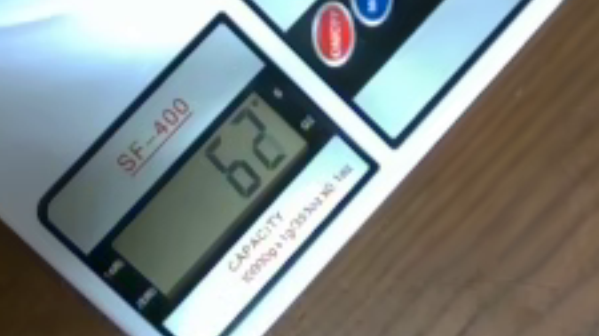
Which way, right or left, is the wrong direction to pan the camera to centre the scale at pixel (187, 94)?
right

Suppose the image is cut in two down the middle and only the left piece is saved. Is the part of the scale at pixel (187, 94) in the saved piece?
yes

